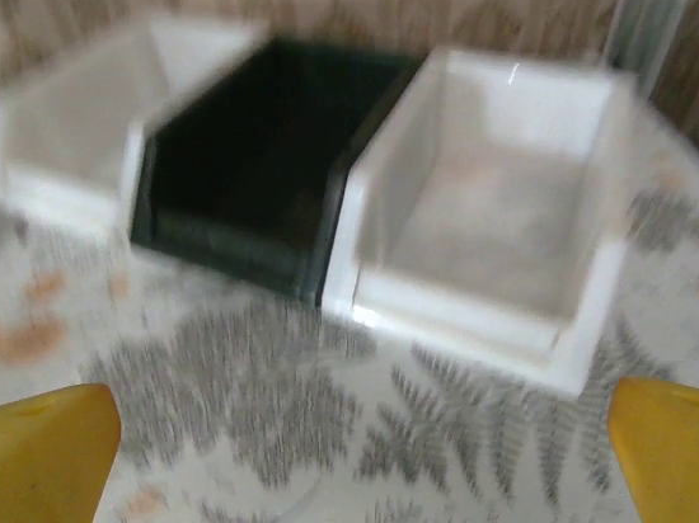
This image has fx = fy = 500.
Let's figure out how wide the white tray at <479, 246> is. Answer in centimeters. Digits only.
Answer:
12.0
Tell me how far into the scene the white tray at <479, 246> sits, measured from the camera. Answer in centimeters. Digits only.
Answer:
30.2
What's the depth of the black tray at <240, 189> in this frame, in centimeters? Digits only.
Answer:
34.7
